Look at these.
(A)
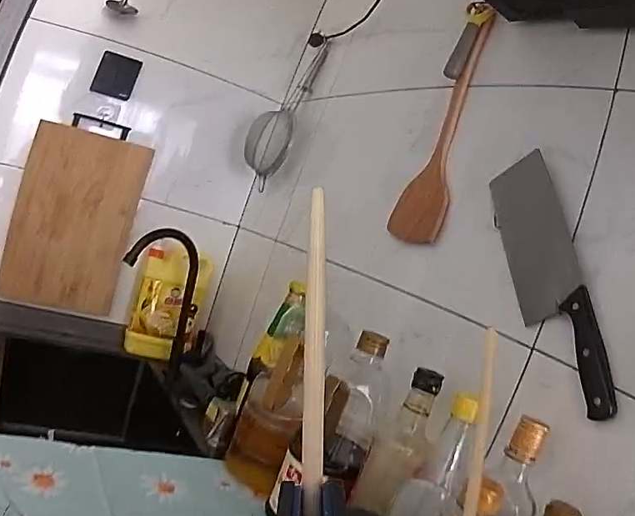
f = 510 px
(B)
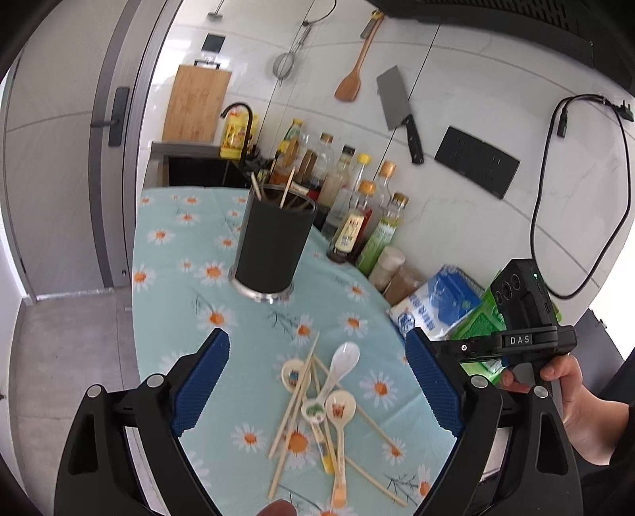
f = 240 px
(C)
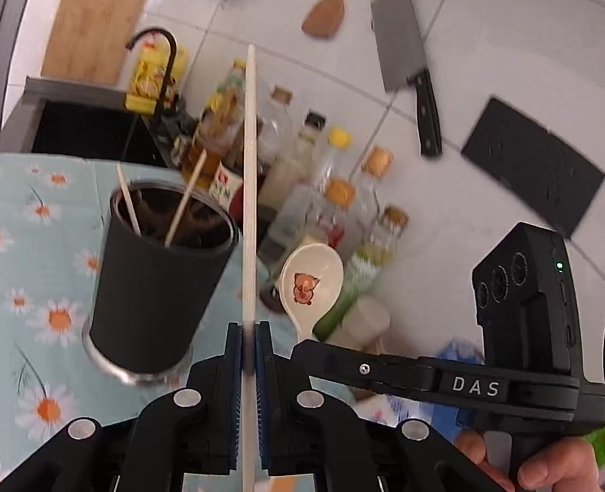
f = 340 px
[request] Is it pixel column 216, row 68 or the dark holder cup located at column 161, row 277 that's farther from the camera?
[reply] Pixel column 216, row 68
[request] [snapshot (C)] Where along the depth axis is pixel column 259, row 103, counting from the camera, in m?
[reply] 0.542 m
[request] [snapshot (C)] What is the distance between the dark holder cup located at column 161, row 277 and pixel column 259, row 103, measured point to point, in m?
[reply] 0.420 m
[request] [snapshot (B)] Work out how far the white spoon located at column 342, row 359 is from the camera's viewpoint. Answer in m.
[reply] 0.333 m
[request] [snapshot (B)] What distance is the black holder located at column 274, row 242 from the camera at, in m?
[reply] 0.342 m
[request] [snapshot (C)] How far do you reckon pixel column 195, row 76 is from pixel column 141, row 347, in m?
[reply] 0.950 m
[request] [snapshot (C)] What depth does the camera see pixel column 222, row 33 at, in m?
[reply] 0.837 m
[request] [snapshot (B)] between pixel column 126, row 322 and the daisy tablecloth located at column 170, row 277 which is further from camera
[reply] Pixel column 126, row 322
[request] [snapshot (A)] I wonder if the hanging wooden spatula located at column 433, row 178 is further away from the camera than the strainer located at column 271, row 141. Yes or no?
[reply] No
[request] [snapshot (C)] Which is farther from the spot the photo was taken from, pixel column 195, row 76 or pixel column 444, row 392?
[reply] Pixel column 195, row 76
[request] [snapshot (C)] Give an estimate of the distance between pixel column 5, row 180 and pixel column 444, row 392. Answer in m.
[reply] 0.604 m
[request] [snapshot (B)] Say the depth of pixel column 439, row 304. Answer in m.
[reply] 0.421 m
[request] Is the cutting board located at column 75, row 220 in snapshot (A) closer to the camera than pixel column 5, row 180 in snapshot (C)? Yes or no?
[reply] No
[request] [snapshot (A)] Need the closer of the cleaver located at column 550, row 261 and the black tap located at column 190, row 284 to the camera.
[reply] The cleaver
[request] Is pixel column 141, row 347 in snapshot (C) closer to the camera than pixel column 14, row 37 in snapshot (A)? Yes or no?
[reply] Yes
